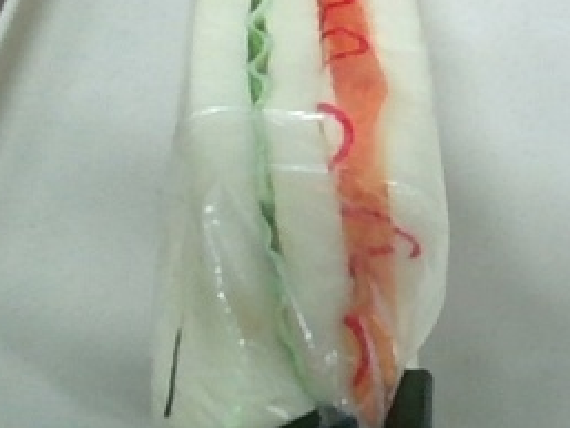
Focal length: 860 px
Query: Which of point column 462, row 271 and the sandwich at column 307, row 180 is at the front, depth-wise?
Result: sandwich at column 307, row 180
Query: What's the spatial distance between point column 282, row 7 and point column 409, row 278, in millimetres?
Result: 65
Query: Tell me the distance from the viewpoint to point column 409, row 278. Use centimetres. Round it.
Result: 15
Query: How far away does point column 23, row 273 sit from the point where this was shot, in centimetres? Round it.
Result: 28
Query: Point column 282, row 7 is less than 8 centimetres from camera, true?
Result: nope
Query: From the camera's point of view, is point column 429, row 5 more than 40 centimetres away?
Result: nope
